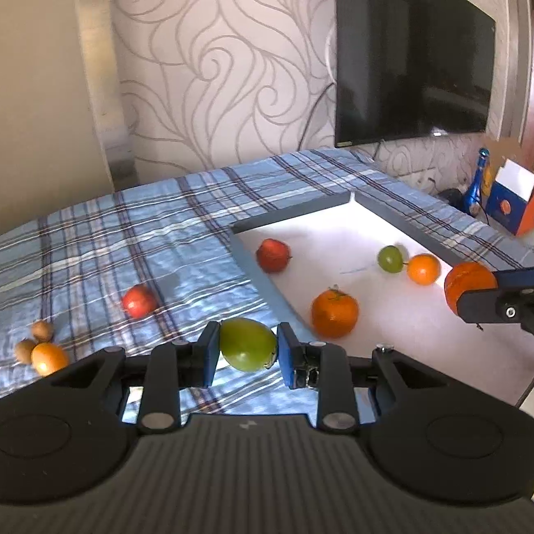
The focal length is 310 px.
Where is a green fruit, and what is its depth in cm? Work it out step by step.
Position in the image: (248, 344)
Edge pixels: (247, 318), (247, 372)
Span in the image = 372 - 318 = 54 px
Physical span ~ 2.7 cm
Depth = focal length * physical span / span in the image = 310 * 2.7 / 54 = 15.5 cm
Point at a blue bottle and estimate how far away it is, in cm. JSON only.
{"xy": [477, 185], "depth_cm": 98.9}
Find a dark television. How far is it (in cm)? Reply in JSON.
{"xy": [414, 70], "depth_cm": 64.5}
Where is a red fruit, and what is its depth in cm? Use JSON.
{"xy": [139, 301], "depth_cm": 26.9}
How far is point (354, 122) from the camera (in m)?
0.661
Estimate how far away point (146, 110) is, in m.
0.532
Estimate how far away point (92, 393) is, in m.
0.063
